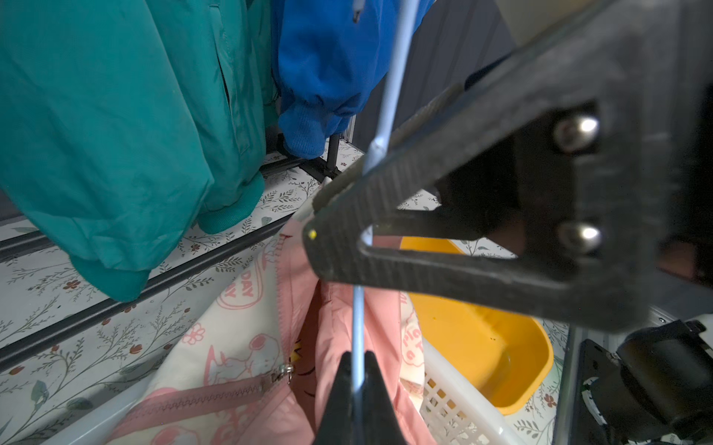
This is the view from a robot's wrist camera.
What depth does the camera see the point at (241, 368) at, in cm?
18.9 centimeters, roughly.
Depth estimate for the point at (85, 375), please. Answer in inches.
About 10.1 inches from the camera.
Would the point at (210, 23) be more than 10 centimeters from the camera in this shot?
yep
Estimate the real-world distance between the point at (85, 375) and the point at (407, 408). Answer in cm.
It's about 33.3 centimeters.
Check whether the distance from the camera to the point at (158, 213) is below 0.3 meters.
yep
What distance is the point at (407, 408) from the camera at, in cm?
14.4 centimeters from the camera.
